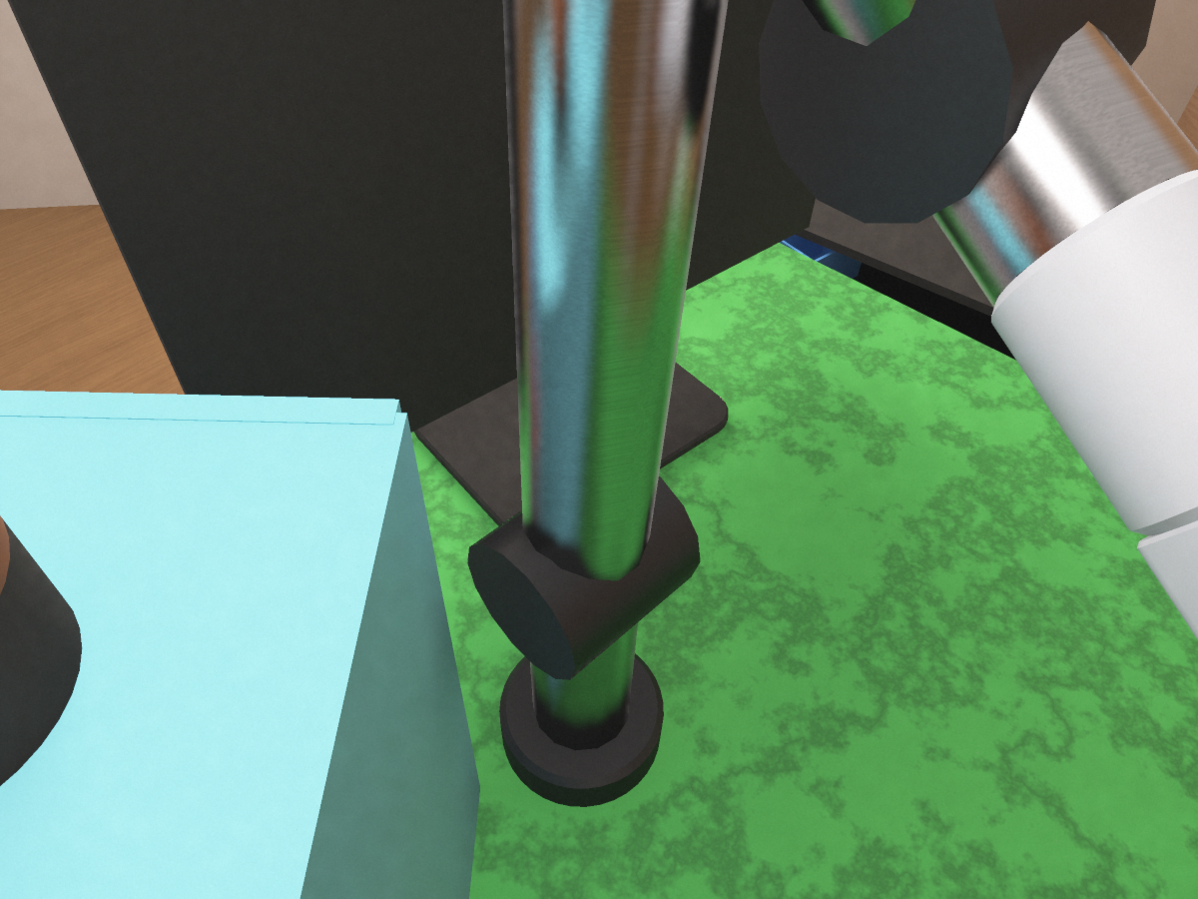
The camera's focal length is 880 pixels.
lens-to-spot at pixel (548, 727) distance: 496 mm
the spot at pixel (328, 523) z-depth: 257 mm
depth to the spot at pixel (247, 568): 246 mm
